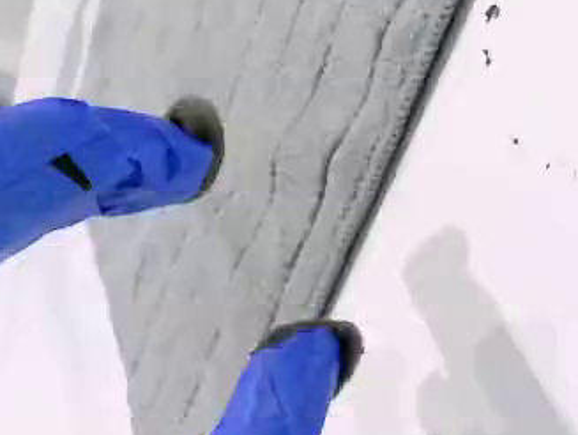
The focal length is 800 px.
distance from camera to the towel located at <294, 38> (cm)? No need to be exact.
23 centimeters.
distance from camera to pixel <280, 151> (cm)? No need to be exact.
22 centimeters.
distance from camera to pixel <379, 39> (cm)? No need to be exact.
19 centimeters.
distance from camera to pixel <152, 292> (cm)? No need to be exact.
30 centimeters.
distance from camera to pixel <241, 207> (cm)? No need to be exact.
24 centimeters.
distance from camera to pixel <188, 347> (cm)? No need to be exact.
26 centimeters.
